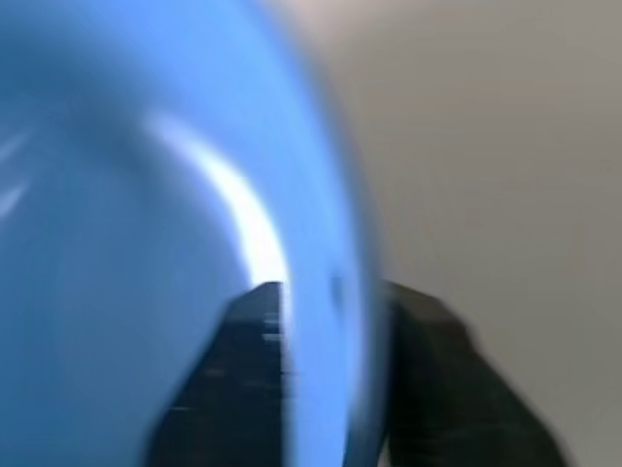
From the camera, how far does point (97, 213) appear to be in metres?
0.14

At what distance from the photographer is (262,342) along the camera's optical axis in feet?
0.23

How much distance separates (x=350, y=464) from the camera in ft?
0.24

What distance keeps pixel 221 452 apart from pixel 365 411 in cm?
2.0

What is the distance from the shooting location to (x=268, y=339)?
7.2 centimetres

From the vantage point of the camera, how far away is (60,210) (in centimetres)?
14.1

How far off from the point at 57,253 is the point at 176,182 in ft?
0.12

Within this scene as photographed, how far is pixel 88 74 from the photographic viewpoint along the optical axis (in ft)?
0.41

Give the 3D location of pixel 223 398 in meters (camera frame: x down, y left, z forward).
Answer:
(0.018, 0.010, 0.066)

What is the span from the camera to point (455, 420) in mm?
67

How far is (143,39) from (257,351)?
66 mm

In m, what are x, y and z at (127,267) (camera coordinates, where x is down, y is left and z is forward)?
(0.008, 0.042, 0.137)

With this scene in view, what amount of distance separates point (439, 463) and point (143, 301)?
8.7 cm

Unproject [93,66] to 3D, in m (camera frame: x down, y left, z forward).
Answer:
(-0.034, 0.044, 0.122)

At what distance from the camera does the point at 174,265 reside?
133 millimetres

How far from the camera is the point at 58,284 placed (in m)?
0.14
